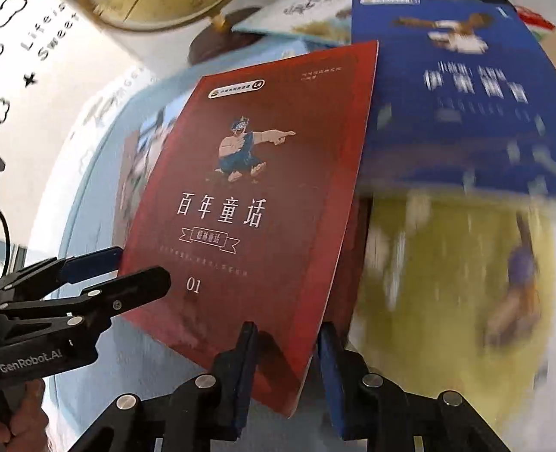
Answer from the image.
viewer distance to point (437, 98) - 11.2 cm
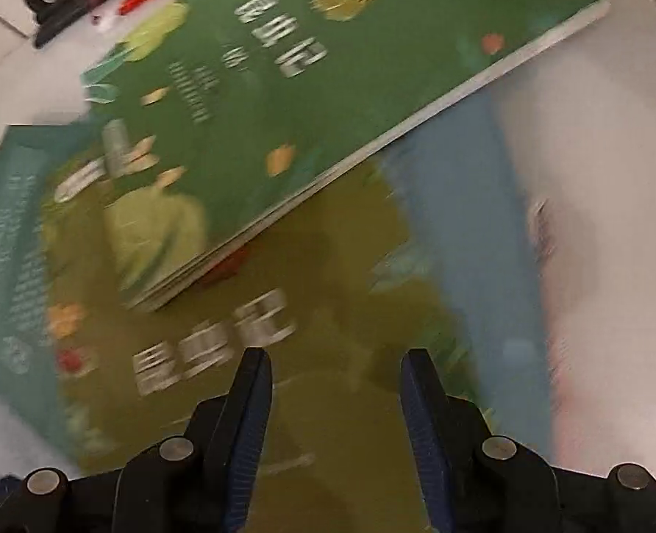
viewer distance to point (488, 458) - 7.1 cm
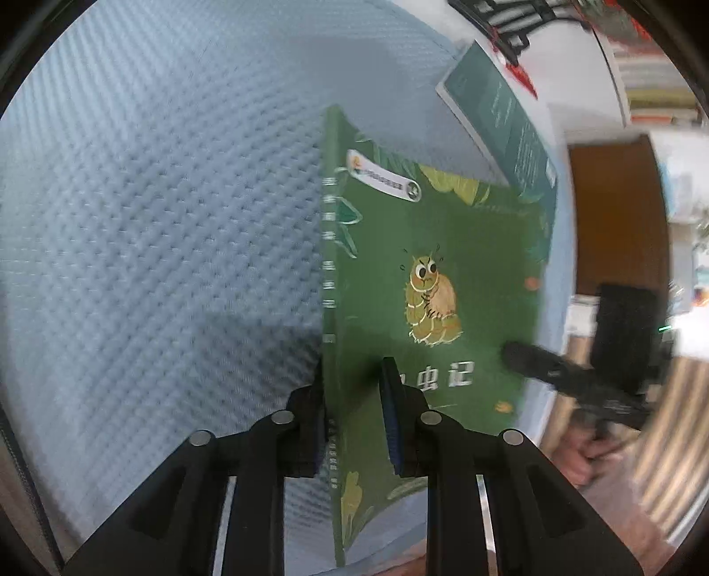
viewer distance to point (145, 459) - 7.5 cm
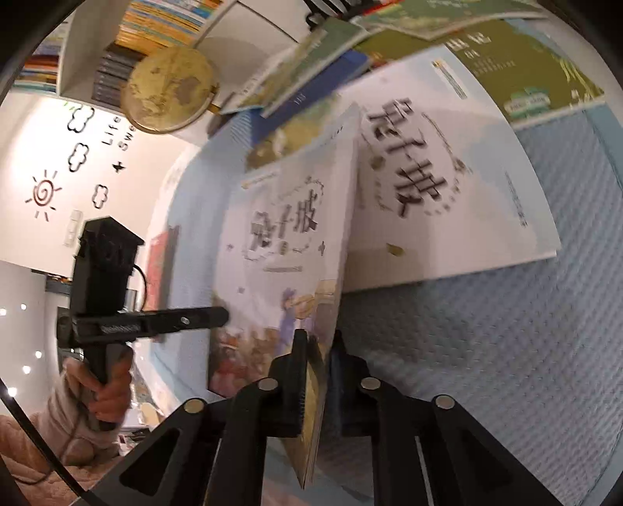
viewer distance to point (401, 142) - 12.2 cm
